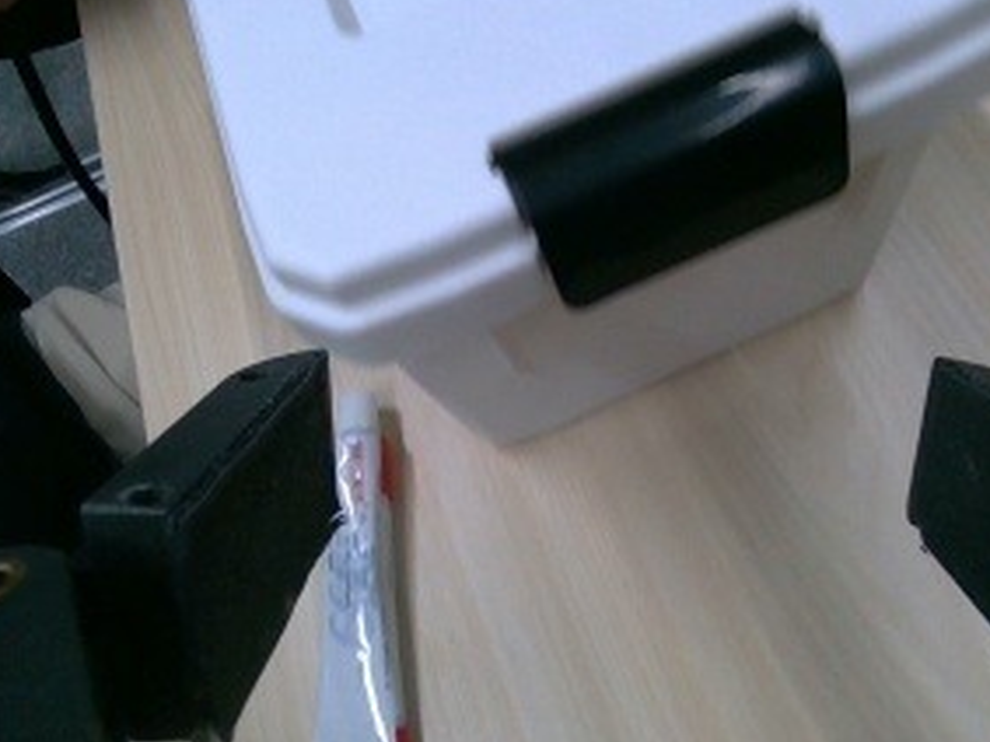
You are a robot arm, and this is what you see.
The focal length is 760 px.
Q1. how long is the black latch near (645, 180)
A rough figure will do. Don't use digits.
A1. sixty-five millimetres

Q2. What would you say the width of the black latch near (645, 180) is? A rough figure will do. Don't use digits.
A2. thirty-five millimetres

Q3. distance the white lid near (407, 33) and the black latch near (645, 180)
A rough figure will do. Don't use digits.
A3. sixty-six millimetres

